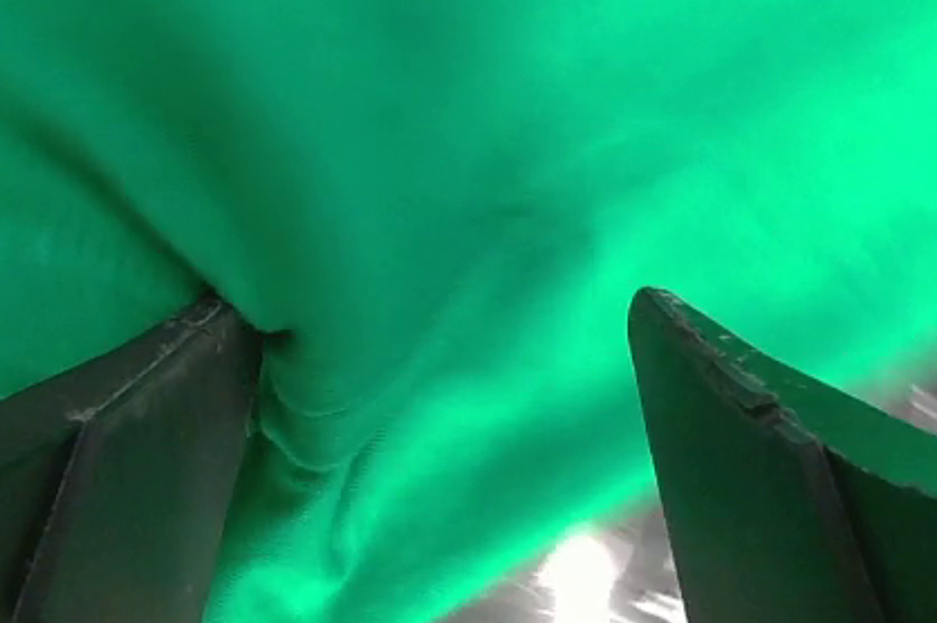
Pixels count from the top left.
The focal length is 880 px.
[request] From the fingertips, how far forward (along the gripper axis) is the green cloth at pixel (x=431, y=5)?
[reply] 1.5 in
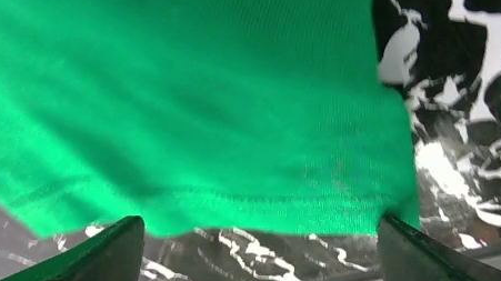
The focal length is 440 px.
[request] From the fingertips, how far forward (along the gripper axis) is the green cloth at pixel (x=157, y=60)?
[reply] 0.5 in
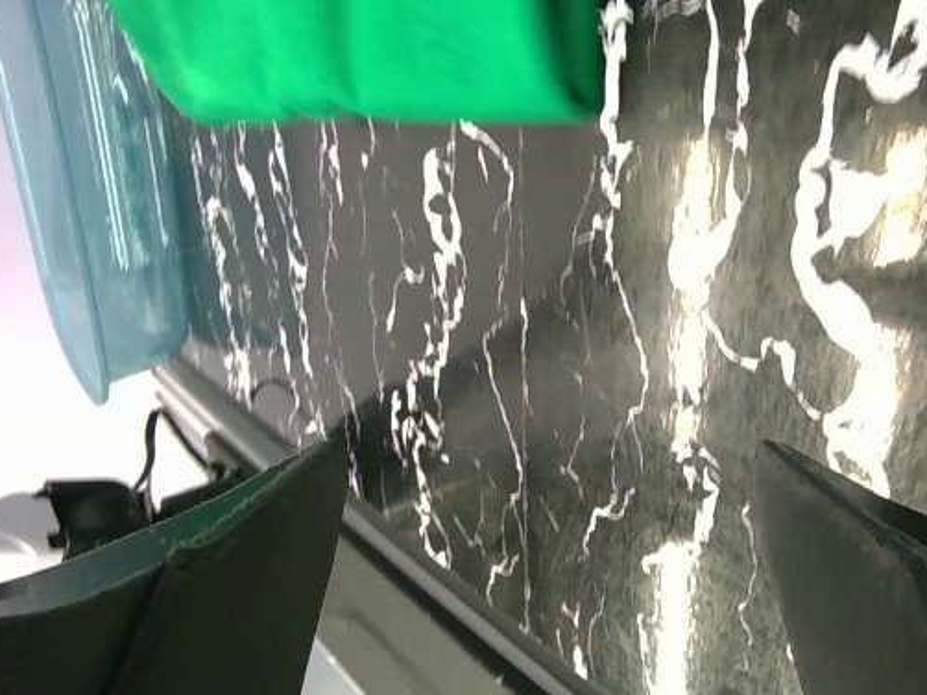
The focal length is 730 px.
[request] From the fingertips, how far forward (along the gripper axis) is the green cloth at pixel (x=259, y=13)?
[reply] 6.1 in
